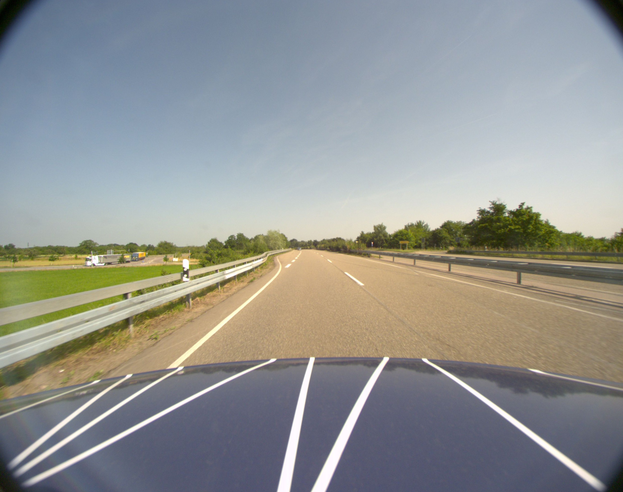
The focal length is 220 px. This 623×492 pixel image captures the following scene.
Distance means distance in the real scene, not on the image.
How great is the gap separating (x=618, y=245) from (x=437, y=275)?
945 inches

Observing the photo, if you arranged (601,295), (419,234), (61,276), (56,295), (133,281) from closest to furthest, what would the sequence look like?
(601,295) < (56,295) < (133,281) < (61,276) < (419,234)

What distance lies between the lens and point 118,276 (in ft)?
177

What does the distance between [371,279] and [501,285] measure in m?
4.97

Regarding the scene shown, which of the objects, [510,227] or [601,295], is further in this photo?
[510,227]

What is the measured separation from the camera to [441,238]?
7888 cm

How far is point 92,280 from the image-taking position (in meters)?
48.5

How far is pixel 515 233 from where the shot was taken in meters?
30.2

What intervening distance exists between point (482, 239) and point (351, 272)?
35039 millimetres

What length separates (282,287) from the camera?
900cm

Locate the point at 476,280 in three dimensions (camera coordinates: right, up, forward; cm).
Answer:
(735, -145, 979)

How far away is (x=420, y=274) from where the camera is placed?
37.0ft

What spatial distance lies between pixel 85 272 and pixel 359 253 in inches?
3245

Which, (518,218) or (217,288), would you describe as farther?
(518,218)

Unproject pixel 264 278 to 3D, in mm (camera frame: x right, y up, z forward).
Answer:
(-2567, -1617, 11705)

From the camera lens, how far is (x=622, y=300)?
22.3 ft

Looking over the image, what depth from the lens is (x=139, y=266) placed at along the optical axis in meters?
78.9

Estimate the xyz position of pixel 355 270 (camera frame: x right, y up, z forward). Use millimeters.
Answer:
(2763, -1398, 14061)

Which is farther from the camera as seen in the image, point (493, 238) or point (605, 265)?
point (493, 238)

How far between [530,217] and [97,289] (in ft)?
222

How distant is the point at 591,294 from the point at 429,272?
18.1 ft

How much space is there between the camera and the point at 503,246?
31.5 m

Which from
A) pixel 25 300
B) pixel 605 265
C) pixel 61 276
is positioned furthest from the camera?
pixel 61 276
